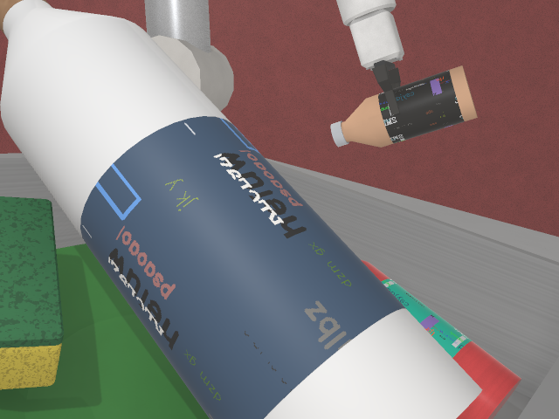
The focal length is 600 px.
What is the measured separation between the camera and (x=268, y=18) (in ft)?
8.483

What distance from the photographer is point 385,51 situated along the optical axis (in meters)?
0.686

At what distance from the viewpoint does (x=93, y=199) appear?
9.64 inches

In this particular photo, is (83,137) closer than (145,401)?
Yes

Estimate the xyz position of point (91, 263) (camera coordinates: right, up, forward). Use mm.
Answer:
(-109, -31, 344)

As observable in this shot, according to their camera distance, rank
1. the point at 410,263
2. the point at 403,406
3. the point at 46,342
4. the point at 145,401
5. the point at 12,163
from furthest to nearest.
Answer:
the point at 410,263 > the point at 12,163 > the point at 145,401 > the point at 46,342 > the point at 403,406

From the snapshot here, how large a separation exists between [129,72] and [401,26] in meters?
2.481

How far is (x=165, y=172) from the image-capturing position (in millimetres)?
235

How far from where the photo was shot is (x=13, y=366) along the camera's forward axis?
236mm

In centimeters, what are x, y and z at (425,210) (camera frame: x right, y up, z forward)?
(29.1, -0.3, 118.4)

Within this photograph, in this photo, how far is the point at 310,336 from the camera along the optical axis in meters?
0.203

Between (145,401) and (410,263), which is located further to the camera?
(410,263)

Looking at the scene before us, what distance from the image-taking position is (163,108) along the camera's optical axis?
0.828 feet

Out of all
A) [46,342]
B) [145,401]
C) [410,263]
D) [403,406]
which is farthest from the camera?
[410,263]

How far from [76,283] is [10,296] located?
8.6cm

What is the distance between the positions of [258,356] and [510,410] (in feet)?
1.163

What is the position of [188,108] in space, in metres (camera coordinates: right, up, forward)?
(-0.039, 0.044, 0.258)

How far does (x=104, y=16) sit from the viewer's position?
0.285 metres

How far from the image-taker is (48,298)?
0.817ft

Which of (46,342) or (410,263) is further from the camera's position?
(410,263)

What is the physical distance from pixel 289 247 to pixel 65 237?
1.104 feet

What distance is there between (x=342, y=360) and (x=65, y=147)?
147 mm

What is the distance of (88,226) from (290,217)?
0.086 meters
